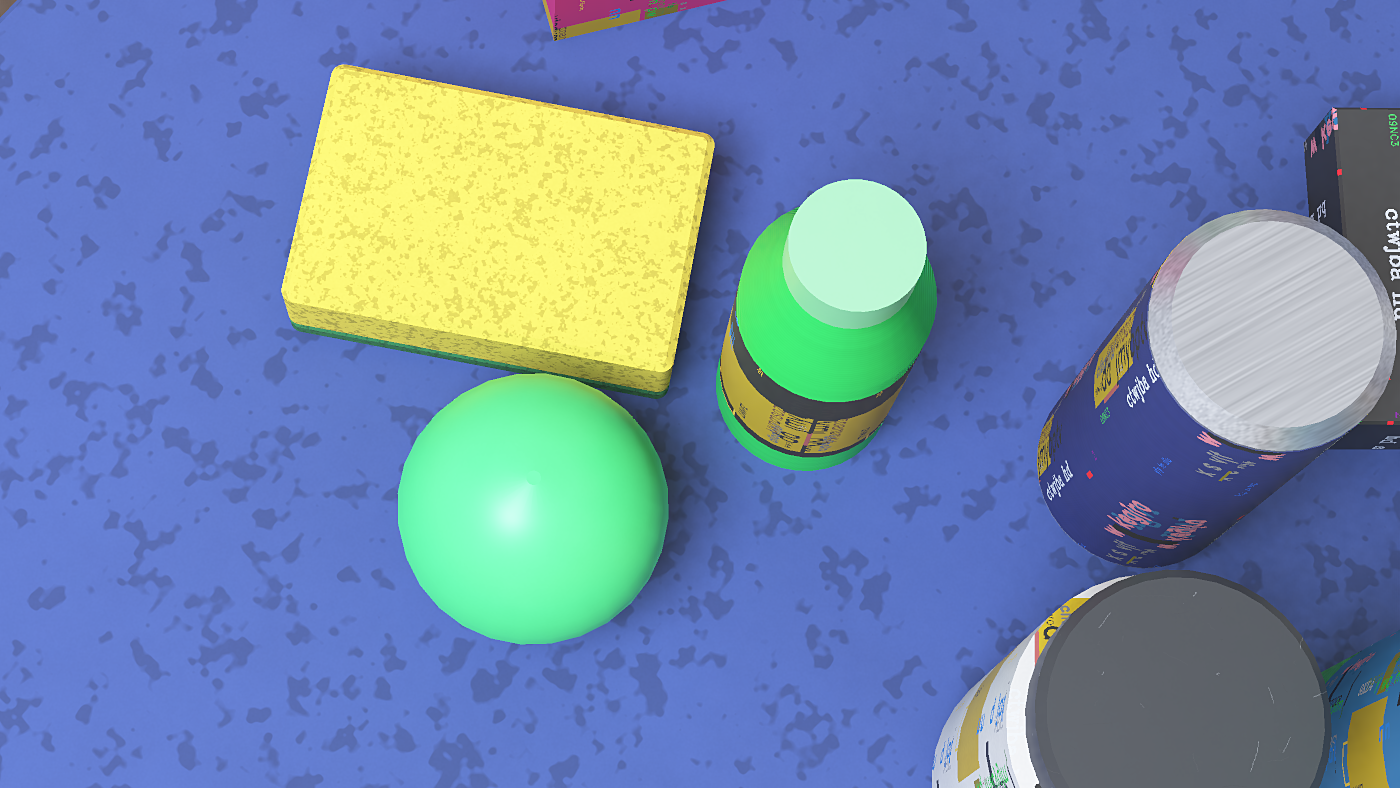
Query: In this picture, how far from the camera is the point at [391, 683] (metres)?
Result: 0.655 meters
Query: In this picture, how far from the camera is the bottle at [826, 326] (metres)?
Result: 0.580 meters
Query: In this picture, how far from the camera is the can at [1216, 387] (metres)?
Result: 0.547 meters
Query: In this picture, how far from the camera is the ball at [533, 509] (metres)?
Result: 0.602 meters
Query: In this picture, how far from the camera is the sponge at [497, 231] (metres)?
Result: 0.656 meters
